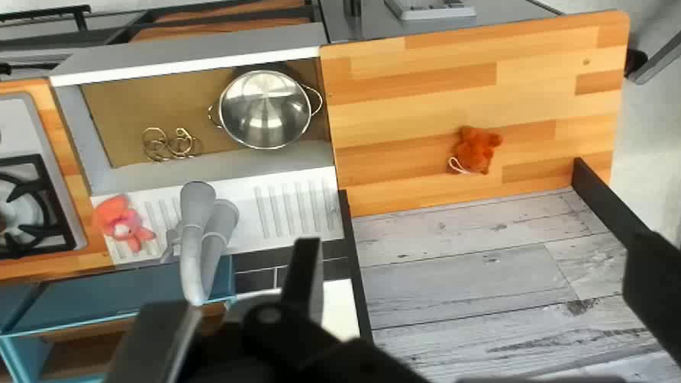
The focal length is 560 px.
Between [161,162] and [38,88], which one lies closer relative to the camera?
[38,88]

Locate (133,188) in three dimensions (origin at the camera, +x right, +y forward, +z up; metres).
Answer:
(-0.270, 0.760, 0.003)

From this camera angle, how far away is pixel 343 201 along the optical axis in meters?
0.750

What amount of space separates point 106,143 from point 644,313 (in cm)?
79.5

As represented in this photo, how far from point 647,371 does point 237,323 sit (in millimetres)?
497

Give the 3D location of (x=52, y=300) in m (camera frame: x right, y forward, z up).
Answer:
(-0.346, 0.704, -0.132)

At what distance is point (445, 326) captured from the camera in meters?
0.578

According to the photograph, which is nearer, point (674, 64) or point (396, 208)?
point (396, 208)

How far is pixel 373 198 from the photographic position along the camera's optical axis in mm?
778

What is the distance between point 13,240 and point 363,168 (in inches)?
18.06

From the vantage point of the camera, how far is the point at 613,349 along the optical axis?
516mm

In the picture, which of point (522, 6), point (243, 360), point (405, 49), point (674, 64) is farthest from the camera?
point (674, 64)

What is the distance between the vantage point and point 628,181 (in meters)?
1.389

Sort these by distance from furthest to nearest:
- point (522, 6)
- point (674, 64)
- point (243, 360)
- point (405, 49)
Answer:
point (674, 64) → point (522, 6) → point (405, 49) → point (243, 360)

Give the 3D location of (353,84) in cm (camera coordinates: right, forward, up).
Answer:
(1.8, 70.0, 13.4)

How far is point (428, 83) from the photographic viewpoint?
704 millimetres

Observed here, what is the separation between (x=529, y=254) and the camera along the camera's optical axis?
66.3cm

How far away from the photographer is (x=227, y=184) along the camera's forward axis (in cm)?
75.5

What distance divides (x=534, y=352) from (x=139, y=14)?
960 mm

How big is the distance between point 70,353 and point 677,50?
1.231 meters

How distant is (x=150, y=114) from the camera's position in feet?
2.631

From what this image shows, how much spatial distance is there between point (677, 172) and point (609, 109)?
83.0cm

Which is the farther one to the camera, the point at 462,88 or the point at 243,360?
the point at 462,88
